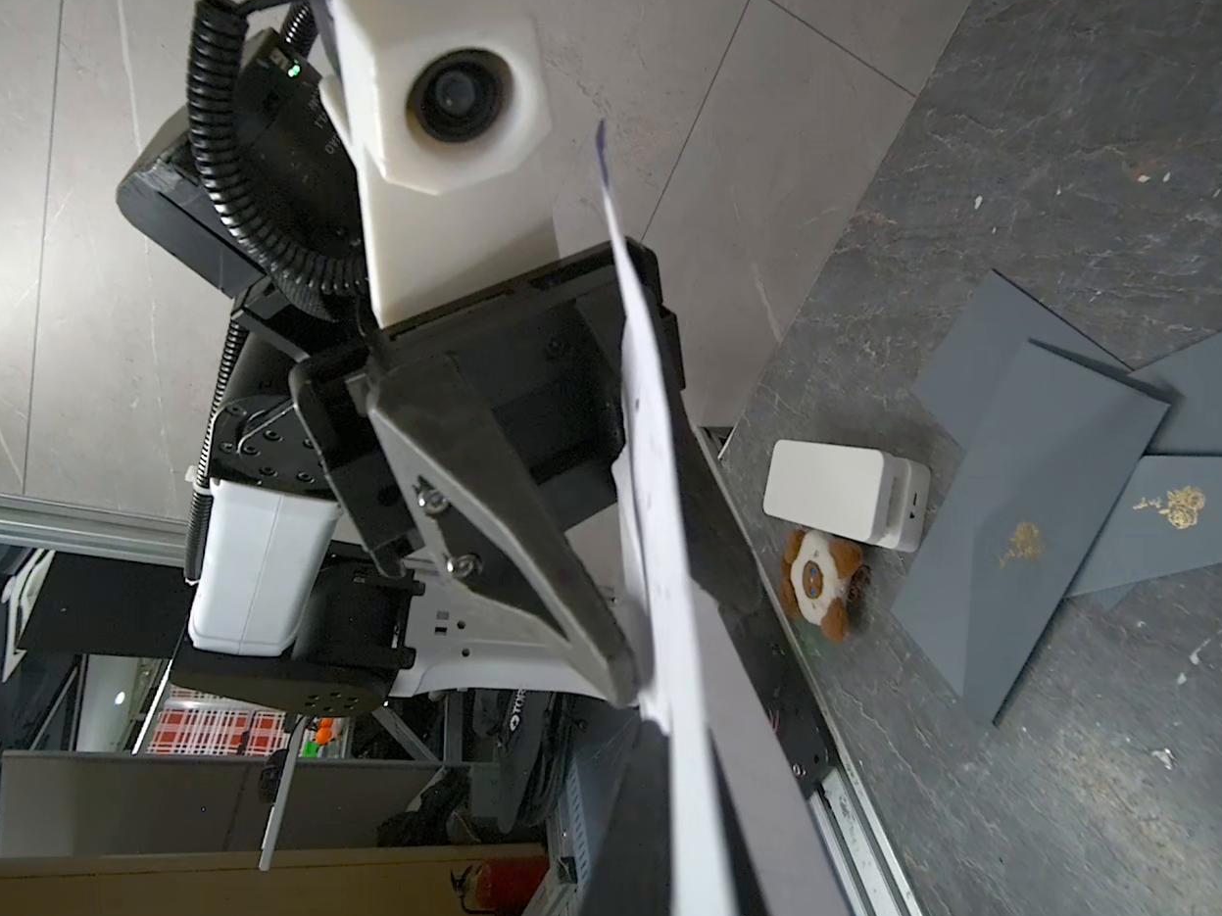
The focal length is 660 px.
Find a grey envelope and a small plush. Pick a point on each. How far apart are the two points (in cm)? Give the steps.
Grey envelope: pixel (1066, 428), depth ≈ 43.0 cm
Small plush: pixel (818, 558), depth ≈ 55.5 cm
Offset in the image plane ≈ 17.7 cm
Depth offset = 55.5 - 43.0 = 12.5 cm
Straight-line distance = √(offset in the image plane² + depth offset²) = √(17.7² + 12.5²) = 21.7 cm
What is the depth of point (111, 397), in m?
0.64
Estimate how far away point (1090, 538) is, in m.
0.40
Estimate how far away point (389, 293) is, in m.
0.16
